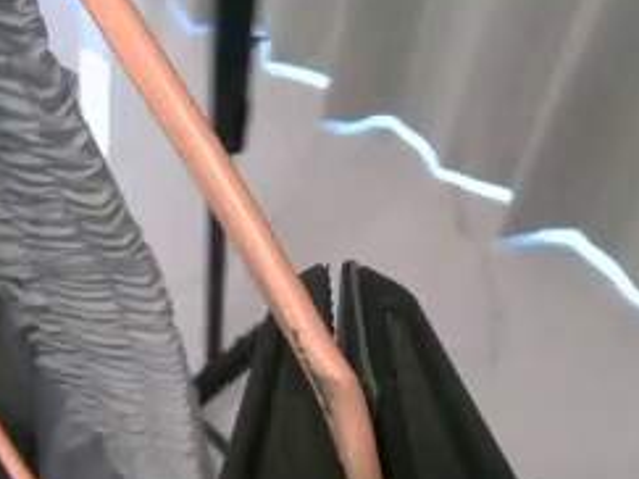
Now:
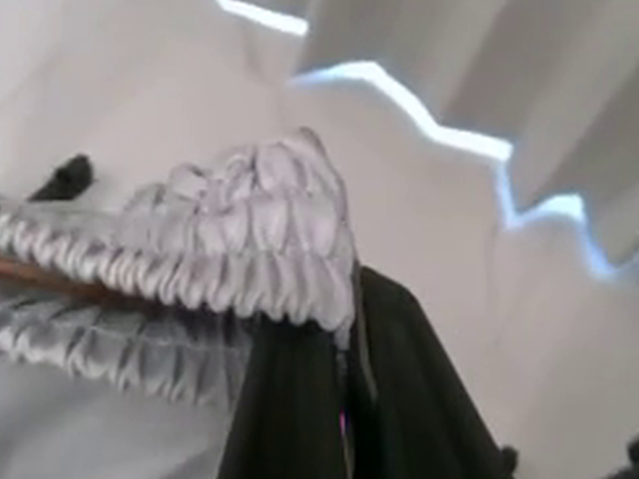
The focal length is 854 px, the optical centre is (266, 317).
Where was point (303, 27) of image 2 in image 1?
[509, 195]
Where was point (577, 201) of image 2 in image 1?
out of view
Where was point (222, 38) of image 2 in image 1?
[433, 202]
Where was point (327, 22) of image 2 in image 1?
[532, 191]
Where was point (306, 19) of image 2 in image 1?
[512, 188]
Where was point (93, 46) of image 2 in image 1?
[315, 204]
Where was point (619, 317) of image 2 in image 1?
out of view
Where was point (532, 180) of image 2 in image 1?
out of view
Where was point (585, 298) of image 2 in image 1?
out of view
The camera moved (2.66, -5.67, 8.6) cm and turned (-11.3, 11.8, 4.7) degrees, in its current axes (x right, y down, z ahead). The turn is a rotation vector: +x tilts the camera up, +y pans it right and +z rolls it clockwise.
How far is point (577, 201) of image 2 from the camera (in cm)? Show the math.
Match in image 1: out of view, so can't triangulate
Depth by eye ~ 134.8 cm
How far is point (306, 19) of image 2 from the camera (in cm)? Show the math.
Match in image 1: (512, 188)
Lens distortion: small
Corrected for the turn = (512, 188) rotated by (11.3, -11.8, -4.7) degrees = (319, 3)
Parallax in y = 3 - 19 = -16 px
Pixels from centre = 3 - 317 = -314 px
Depth = (focal length * move down - pixels from centre * move ahead) / parallax = (854 * (-5.67) - (-314) * 8.6) / (-16) = (-4842.18 - (-2700.4)) / (-16) = -2141.78 / (-16) = 133.9 cm
